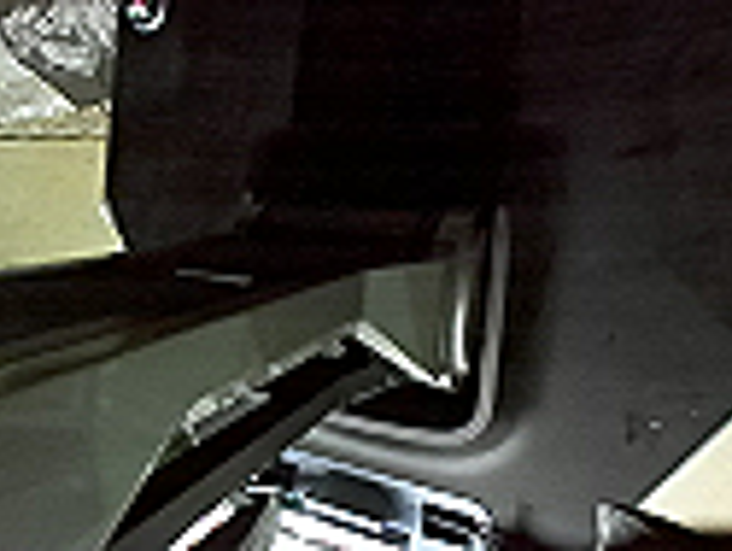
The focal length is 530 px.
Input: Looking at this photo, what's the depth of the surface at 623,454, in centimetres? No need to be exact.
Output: 37 centimetres or so.
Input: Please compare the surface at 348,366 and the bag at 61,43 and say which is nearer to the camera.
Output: Going with the surface at 348,366.
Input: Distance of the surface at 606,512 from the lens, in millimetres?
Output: About 102 millimetres.
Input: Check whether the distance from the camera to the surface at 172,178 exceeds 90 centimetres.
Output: No
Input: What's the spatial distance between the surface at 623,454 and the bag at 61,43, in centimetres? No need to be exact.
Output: approx 84 centimetres
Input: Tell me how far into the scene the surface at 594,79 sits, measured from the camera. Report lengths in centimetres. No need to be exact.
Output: 36 centimetres or so.
